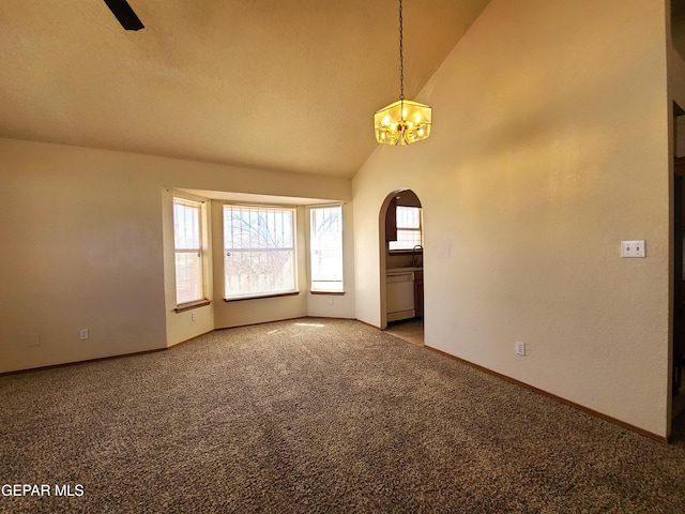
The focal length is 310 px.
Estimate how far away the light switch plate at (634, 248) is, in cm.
198.3
